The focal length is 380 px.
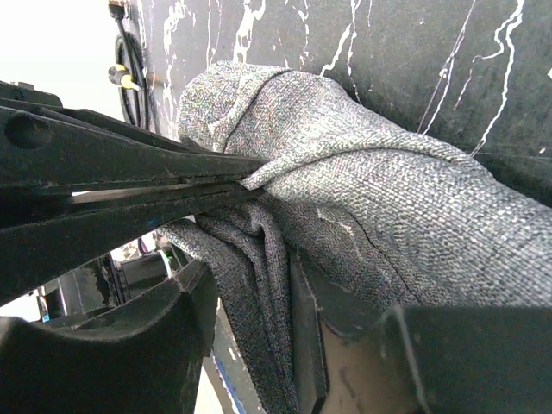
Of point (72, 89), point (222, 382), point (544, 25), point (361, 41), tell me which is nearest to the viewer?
point (544, 25)

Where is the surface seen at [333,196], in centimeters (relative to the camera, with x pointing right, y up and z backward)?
(1.6, 0.3, -10.6)

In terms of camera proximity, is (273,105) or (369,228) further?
(273,105)

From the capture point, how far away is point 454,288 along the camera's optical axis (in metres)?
0.087

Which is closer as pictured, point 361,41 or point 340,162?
point 340,162

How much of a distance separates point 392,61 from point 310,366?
95 mm

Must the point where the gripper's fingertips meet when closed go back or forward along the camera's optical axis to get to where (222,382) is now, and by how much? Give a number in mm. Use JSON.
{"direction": "forward", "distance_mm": 227}

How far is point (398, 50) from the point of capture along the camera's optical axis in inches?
4.60

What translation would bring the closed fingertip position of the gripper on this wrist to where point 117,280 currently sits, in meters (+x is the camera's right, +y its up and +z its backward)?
(-0.159, -0.060, -0.246)

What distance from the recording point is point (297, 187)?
0.385 feet

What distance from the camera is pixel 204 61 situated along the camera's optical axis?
0.826 ft

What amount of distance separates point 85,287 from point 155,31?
25.2 cm

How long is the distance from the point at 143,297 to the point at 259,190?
0.192 feet

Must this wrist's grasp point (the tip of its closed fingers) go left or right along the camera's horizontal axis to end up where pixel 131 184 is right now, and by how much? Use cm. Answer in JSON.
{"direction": "left", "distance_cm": 3.2}

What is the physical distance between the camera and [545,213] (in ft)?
0.251

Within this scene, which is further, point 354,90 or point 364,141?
point 354,90

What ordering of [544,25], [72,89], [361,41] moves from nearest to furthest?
[544,25] < [361,41] < [72,89]

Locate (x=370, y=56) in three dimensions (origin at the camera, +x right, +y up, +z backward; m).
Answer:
(0.032, 0.051, -0.127)

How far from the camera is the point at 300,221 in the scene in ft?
0.448

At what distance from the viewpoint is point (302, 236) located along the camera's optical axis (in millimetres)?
141

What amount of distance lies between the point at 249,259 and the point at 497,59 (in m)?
0.094

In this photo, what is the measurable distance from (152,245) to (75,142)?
41.8 cm

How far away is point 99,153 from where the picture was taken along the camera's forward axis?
0.325ft

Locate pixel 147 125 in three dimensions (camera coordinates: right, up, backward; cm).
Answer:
(-14.7, 9.3, -42.4)

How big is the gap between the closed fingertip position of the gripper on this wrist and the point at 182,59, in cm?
20.3

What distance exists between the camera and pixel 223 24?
217mm

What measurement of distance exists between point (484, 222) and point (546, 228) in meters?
0.011
